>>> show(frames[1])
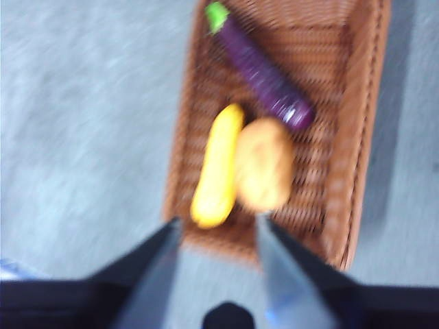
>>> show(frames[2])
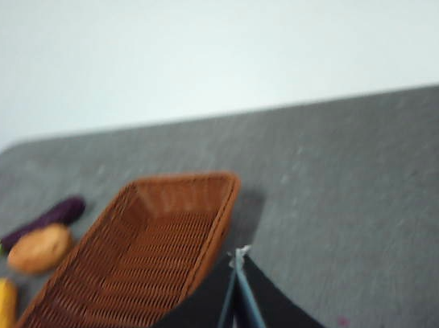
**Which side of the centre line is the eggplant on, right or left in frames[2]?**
left

